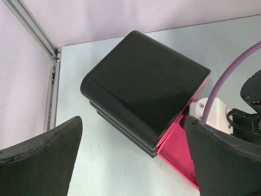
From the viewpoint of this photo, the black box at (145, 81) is 33.9 cm away.
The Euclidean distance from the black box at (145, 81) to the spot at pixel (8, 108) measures 34.8 cm.
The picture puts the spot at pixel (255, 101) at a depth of 20.1 cm.
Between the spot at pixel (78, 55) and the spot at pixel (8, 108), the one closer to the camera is the spot at pixel (8, 108).
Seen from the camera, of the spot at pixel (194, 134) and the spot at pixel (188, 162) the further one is the spot at pixel (188, 162).
